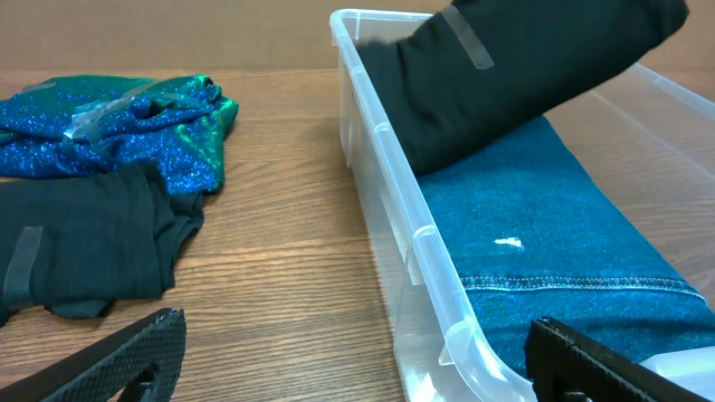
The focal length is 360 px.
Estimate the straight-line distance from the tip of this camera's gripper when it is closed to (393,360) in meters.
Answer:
0.164

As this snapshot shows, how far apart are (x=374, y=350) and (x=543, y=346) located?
174 mm

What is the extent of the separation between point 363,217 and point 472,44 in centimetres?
17.1

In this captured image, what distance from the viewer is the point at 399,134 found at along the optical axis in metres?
0.283

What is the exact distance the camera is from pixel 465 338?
112mm

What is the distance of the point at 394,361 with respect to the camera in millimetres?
241

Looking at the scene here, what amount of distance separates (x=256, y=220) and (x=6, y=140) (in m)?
0.234

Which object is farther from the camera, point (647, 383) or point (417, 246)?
point (417, 246)

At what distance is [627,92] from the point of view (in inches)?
13.20

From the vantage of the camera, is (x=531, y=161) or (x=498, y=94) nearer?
(x=498, y=94)

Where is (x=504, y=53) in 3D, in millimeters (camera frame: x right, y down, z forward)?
(104, -107, 259)

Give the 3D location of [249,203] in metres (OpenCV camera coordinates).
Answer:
(-0.103, 0.002, 0.339)

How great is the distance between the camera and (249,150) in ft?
1.327

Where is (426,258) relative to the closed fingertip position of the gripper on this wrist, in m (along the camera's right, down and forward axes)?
(0.026, -0.012, 0.042)

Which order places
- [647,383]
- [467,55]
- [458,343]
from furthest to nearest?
1. [467,55]
2. [458,343]
3. [647,383]

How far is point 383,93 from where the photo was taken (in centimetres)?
30.5

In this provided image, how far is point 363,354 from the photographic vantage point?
24.2 centimetres

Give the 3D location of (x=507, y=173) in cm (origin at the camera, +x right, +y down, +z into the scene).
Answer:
(12.4, -2.4, 30.2)

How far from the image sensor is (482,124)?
0.276m

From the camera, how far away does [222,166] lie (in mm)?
346

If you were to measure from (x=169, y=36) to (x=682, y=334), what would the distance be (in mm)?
642

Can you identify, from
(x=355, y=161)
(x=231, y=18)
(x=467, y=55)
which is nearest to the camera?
(x=467, y=55)

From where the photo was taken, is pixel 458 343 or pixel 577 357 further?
pixel 458 343

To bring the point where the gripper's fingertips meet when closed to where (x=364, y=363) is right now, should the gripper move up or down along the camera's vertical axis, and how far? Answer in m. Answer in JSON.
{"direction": "down", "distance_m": 0.072}

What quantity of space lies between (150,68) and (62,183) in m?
0.313

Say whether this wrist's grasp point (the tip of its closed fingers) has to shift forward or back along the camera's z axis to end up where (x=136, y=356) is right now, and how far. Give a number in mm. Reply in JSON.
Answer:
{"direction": "back", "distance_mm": 20}

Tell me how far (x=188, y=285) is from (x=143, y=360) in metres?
0.209
